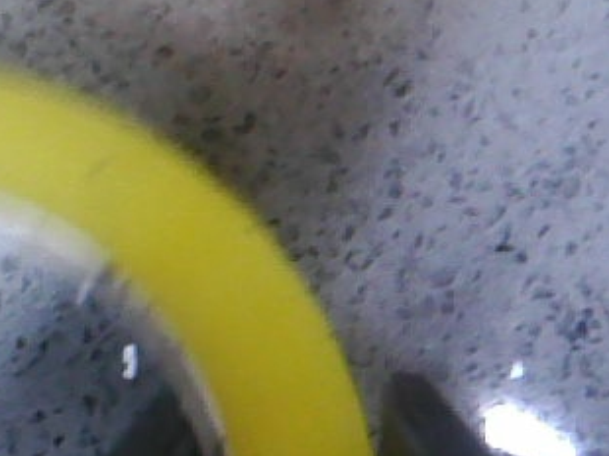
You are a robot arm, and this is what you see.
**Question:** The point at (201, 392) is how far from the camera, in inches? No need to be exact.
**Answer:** It's 4 inches away.

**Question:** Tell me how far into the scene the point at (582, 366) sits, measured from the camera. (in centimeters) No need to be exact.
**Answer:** It's 15 centimeters away.

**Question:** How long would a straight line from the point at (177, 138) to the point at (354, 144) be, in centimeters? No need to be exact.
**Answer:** I'd say 3 centimeters.

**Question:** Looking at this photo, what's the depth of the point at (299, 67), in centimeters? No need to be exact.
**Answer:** 15 centimeters from the camera.

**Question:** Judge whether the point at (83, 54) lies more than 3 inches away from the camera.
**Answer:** Yep

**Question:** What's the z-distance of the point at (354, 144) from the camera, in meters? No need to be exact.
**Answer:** About 0.15 meters from the camera.

